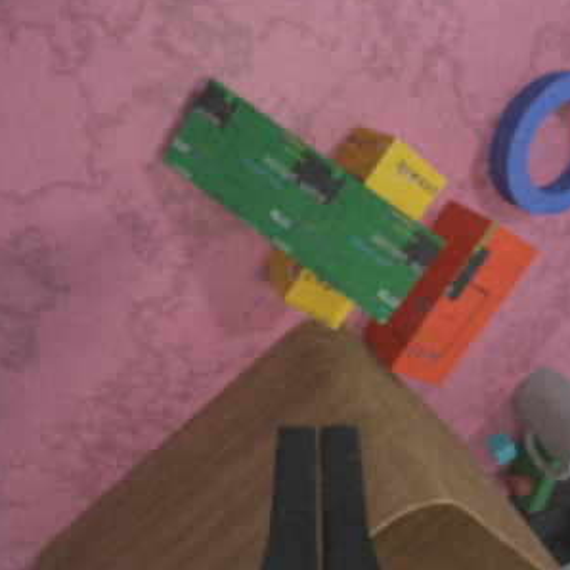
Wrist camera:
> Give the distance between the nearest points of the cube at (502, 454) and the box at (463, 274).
20.5 centimeters.
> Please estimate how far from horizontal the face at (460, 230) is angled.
90 deg.
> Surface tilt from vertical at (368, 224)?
54 deg.
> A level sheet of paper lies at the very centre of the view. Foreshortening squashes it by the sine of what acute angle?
60 deg.
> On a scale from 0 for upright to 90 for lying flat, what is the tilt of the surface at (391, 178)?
90 deg.
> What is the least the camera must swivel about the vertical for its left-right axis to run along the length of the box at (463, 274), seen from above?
61 deg.
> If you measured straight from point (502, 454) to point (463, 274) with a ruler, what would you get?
30.6 centimeters.
